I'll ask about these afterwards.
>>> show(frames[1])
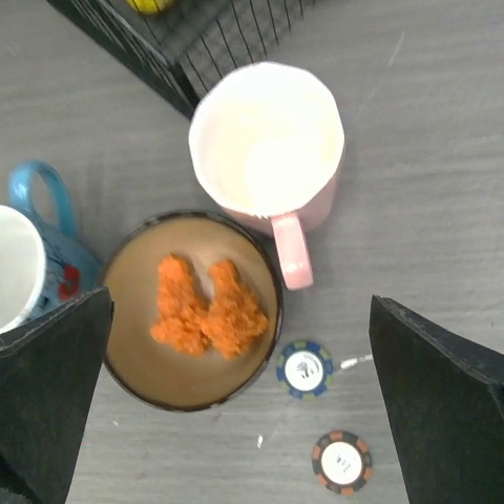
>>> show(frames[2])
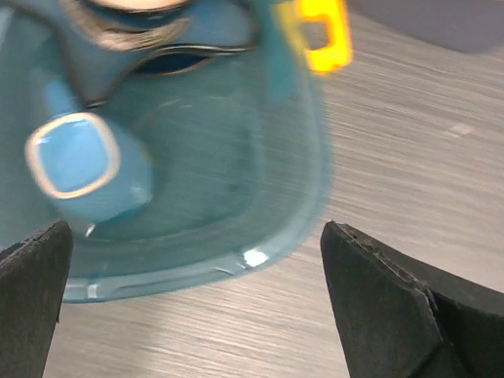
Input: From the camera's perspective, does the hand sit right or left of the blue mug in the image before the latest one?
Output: right
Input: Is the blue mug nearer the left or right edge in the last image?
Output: left
